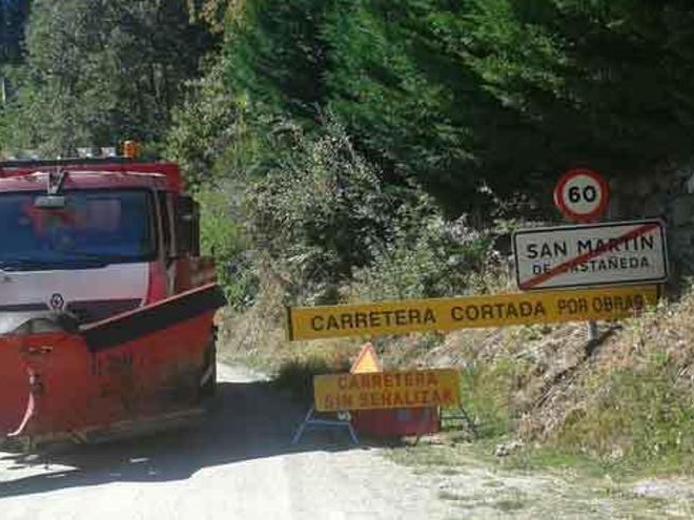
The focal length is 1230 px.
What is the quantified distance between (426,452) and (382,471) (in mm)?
879

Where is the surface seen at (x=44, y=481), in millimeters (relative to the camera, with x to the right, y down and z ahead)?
(-2559, 1878, 10324)

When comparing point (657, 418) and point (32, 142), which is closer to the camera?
point (657, 418)

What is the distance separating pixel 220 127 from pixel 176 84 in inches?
540

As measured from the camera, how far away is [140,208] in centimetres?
1226

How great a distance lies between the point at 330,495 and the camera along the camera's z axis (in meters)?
8.85

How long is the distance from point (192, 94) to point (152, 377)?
28.6 meters

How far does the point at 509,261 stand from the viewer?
46.6ft

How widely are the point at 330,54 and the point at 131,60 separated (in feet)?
87.0

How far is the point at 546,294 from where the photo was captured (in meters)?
10.9

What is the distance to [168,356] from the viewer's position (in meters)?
11.0

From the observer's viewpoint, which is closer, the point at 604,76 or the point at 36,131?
the point at 604,76

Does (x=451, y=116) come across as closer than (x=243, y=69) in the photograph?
Yes

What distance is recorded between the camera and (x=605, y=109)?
10705mm

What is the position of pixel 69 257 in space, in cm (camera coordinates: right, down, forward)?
(-269, -2, 1185)

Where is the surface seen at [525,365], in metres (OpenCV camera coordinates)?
(1.68, 0.99, 11.56)

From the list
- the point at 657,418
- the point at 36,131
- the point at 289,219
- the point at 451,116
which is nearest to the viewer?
the point at 657,418

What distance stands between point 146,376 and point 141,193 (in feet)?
7.40

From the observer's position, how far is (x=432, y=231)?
50.8 ft

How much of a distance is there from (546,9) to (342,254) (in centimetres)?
959

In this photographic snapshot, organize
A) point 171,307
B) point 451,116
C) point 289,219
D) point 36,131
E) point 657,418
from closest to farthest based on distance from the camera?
1. point 657,418
2. point 171,307
3. point 451,116
4. point 289,219
5. point 36,131

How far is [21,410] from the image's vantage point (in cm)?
1041

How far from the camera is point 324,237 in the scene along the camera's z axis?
19.5m
